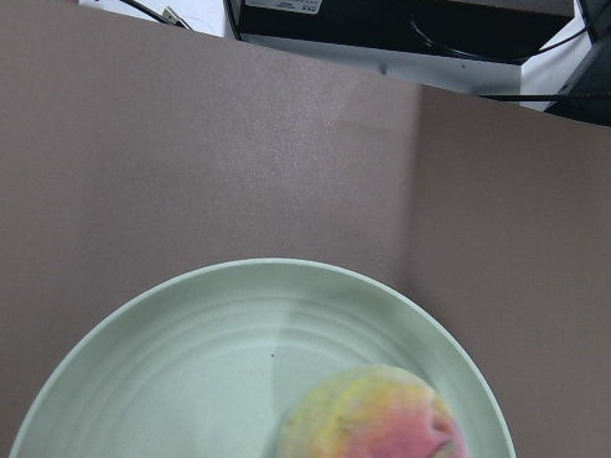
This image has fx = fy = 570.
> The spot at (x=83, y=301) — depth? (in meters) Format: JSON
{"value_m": 0.277}
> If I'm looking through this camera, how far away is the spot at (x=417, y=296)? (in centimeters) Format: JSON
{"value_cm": 30.6}
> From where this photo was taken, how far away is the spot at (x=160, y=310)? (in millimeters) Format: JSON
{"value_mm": 263}
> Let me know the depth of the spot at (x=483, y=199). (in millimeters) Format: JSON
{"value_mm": 325}
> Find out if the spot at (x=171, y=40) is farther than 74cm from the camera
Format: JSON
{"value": false}
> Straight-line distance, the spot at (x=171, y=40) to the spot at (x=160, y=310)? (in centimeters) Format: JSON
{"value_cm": 14.7}
